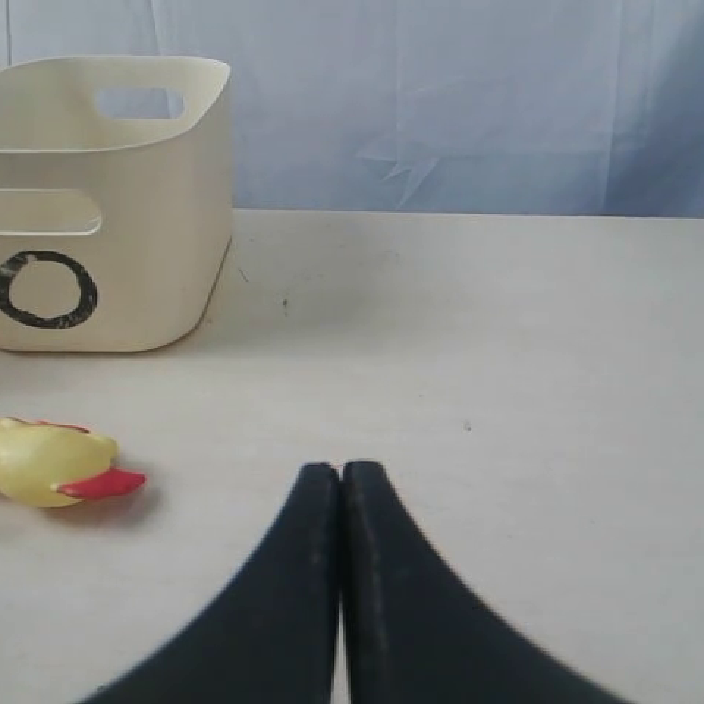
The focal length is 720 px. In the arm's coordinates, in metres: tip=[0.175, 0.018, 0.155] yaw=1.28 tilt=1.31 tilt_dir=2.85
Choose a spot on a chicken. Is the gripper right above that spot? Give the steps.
Chicken: at (44, 465)
Going straight down, the gripper lands: below the image
Gap right in the image ≈ -0.138 m
Gap up in the image ≈ 0.165 m
Image right, in the arm's axes = (cos(yaw), sin(yaw)) = (cos(1.28), sin(1.28)) = (0.287, 0.958)
Image up, in the arm's axes = (-sin(yaw), cos(yaw)) = (-0.958, 0.287)
Move = gap right * image right + gap up * image up = -0.138 * (0.287, 0.958) + 0.165 * (-0.958, 0.287) = (-0.198, -0.085) m
New position = tip + move = (0.175, 0.018) + (-0.198, -0.085) = (-0.023, -0.067) m
Distance to move = sqrt((-0.198)^2 + (-0.085)^2) = 0.215 m
Lined up (within 0.02 m)? 0.215 >= 0.02, so no
